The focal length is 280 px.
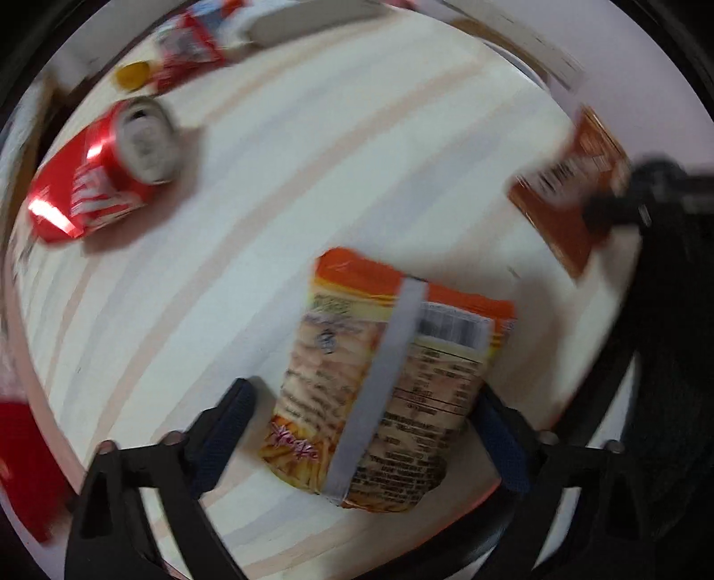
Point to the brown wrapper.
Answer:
[570, 188]

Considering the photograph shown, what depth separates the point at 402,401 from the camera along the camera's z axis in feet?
0.258

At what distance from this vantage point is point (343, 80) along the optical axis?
11.4cm

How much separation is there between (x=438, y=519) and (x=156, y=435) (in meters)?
0.171

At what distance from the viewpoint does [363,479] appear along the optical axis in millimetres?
77

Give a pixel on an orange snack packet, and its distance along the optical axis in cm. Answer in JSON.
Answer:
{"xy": [383, 379], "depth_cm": 8.0}

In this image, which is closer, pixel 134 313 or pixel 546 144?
pixel 546 144

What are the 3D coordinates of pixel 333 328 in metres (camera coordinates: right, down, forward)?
(-0.008, 0.008, 0.083)

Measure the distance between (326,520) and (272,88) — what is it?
24.3 cm

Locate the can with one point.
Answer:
[103, 174]

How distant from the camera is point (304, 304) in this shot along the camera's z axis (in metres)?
0.112

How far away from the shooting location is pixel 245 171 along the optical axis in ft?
0.387

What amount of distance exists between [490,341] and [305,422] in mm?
64

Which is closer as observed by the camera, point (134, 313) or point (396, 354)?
point (396, 354)

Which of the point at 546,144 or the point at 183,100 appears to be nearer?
the point at 546,144

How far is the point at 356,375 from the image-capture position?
0.265 ft

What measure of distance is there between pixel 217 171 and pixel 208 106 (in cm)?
6.3

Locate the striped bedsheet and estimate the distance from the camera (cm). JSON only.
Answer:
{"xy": [277, 188], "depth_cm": 11.6}

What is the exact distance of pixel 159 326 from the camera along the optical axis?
0.399 feet

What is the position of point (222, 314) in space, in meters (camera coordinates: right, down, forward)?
(-0.064, 0.005, 0.117)

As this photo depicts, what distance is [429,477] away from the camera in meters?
0.078
